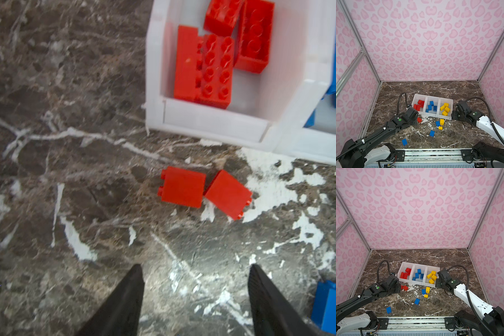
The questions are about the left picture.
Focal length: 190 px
<question>Work out how far the gripper fingertips are from the red brick at [182, 188]. (in millimeters) Reply in plain English.</question>
<answer>Distance is 94 mm.</answer>
